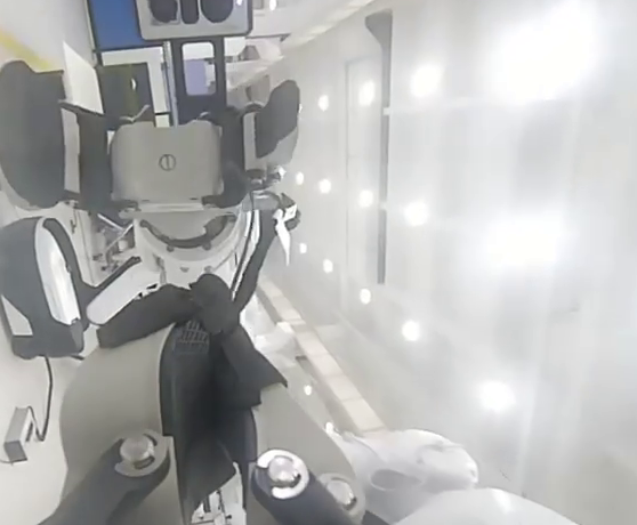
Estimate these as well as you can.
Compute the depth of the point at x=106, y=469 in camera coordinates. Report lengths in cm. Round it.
Roughly 8 cm
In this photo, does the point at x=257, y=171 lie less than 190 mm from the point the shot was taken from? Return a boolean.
False
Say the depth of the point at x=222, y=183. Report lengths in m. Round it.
Roughly 0.26 m
